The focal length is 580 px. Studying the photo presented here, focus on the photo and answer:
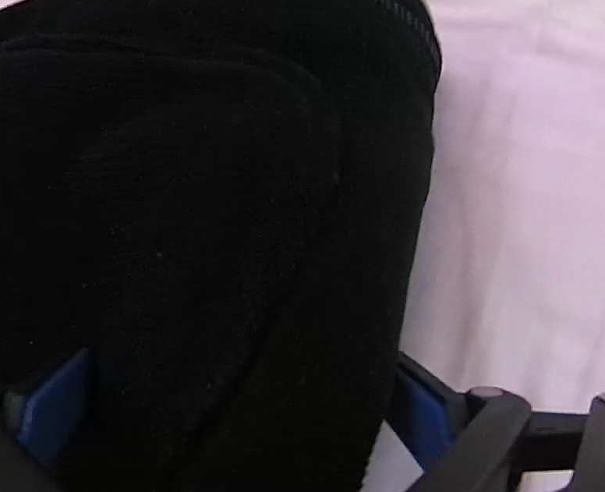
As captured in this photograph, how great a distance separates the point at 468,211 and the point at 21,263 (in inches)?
4.99

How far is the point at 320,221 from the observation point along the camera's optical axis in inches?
4.98

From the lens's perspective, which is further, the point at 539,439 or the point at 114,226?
the point at 114,226

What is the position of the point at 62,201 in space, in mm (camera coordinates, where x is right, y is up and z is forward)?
(-61, 11, 139)

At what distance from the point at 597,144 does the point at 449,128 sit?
0.050 meters

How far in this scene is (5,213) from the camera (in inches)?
5.60

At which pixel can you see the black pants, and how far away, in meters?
(120, 196), 0.136 meters

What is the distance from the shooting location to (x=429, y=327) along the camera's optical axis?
15.8 centimetres

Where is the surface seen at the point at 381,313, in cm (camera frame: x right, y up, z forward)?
(1.7, -1.4, 12.3)

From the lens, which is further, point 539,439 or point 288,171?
point 288,171

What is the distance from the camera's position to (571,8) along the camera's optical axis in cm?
19.7

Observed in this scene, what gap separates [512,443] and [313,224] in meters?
0.065

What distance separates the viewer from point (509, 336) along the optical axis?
5.92 inches

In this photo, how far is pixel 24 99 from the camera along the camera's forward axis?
0.140m

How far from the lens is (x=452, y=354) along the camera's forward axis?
0.500 feet

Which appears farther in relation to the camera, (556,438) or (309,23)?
(309,23)

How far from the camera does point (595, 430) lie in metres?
0.080

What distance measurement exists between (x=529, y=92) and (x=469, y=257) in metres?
0.065
